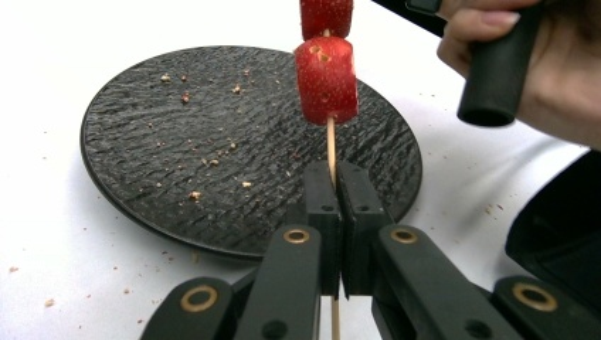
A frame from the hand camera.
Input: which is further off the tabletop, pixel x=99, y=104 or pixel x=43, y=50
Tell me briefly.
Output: The one that's higher is pixel x=99, y=104.
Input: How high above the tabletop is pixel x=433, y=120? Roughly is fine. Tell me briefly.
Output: Relative to the tabletop, the height of pixel x=433, y=120 is 0.00 m.
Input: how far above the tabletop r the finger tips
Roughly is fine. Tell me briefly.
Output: To bring its tips level with the tabletop, the hand must descend 0.06 m.
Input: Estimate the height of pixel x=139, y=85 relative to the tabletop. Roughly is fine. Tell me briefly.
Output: Measured up from the tabletop, pixel x=139, y=85 is at 0.02 m.
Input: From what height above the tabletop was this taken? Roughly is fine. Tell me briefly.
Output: The lens's height over the tabletop is 0.14 m.
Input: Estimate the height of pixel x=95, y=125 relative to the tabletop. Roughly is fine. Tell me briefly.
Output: Pixel x=95, y=125 is 0.02 m above the tabletop.
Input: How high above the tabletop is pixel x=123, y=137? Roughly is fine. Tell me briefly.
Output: Pixel x=123, y=137 is 0.02 m above the tabletop.
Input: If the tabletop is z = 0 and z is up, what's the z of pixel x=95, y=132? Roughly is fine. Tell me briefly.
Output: Measured up from the tabletop, pixel x=95, y=132 is at 0.02 m.
